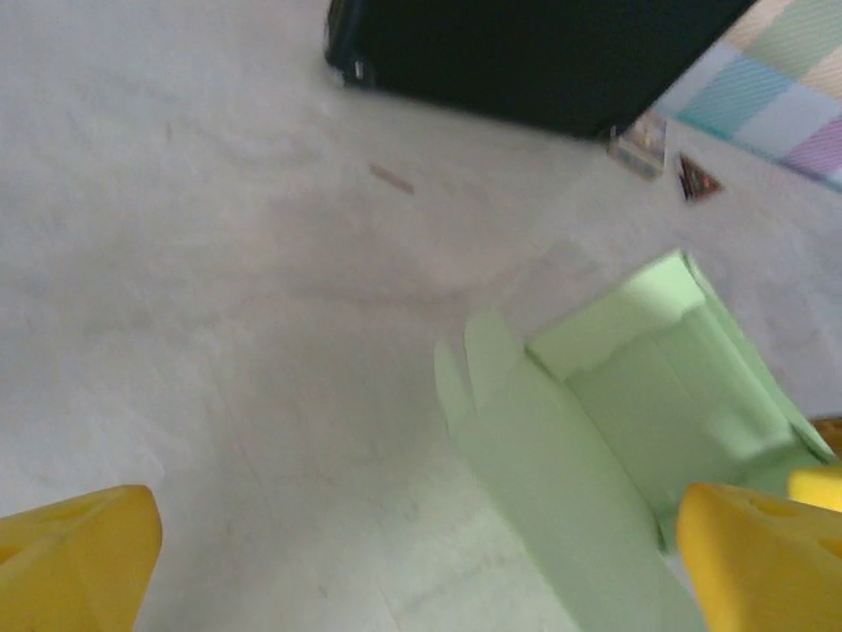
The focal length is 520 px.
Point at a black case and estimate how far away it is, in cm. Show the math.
Pixel: (571, 66)
Edges: (336, 68), (684, 68)
Span in the image = 684 - 336 = 348 px
True span ≈ 29.0 cm
Depth = focal length * true span / span in the image = 520 * 29.0 / 348 = 43.3 cm
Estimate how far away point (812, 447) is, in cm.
28.3
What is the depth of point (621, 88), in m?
0.445
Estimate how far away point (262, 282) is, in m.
0.333
